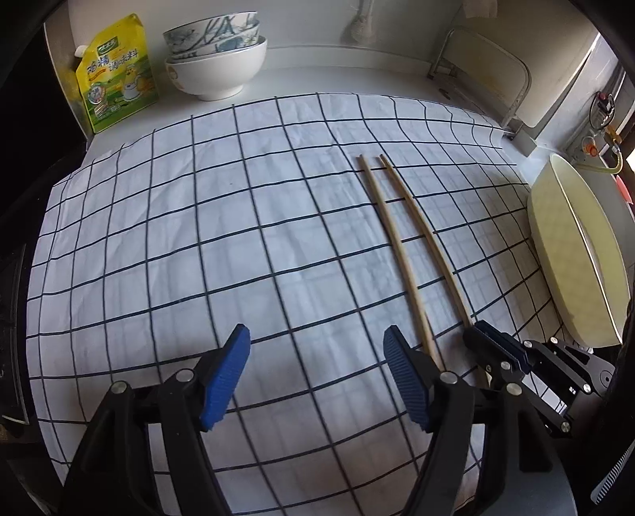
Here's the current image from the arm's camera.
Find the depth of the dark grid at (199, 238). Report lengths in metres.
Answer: The camera is separated from the dark grid at (199, 238) by 0.165 m.
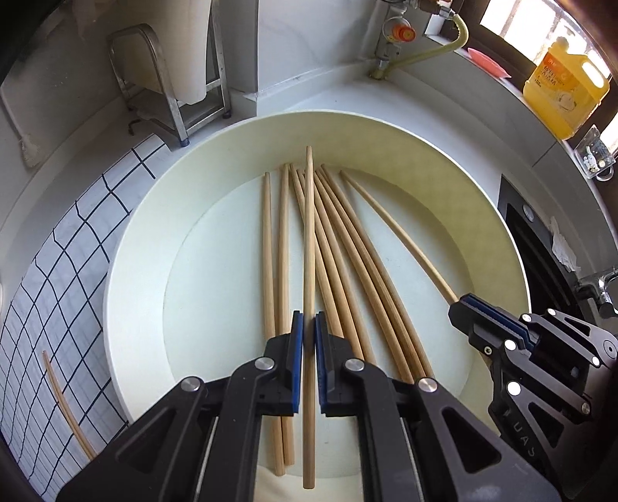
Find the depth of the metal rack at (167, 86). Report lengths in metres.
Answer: The camera is separated from the metal rack at (167, 86) by 0.155 m.
